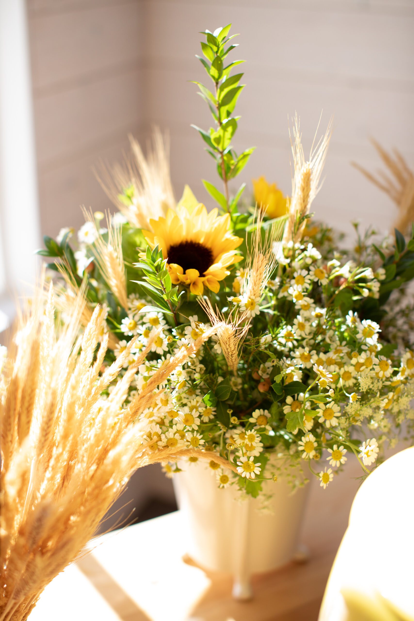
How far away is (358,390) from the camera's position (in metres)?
0.49

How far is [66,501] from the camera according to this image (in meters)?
0.32

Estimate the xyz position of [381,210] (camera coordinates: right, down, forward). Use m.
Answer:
(0.38, -0.21, 1.15)

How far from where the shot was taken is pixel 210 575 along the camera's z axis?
0.66 metres

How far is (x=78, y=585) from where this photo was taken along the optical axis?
64 cm

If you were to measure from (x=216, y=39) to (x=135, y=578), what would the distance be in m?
0.60

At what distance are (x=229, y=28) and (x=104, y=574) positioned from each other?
612mm

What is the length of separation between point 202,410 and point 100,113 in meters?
0.96

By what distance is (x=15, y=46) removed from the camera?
3.24ft

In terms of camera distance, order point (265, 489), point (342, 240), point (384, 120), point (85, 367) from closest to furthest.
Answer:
point (85, 367) → point (265, 489) → point (342, 240) → point (384, 120)

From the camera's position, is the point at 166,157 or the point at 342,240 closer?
the point at 342,240

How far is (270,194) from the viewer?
632mm

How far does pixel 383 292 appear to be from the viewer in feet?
1.94

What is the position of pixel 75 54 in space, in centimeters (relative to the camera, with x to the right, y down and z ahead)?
(-27, -53, 111)

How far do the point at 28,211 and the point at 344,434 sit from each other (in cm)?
86

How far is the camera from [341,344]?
52cm

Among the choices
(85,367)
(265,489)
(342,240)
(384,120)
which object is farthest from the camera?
(384,120)

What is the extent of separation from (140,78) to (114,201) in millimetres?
819

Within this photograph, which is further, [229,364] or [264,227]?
[264,227]

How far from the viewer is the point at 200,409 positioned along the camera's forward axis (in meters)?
0.48

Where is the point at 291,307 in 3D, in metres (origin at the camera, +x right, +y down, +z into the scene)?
(0.09, 0.00, 0.56)

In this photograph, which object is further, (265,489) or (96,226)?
(96,226)

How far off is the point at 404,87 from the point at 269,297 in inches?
29.0
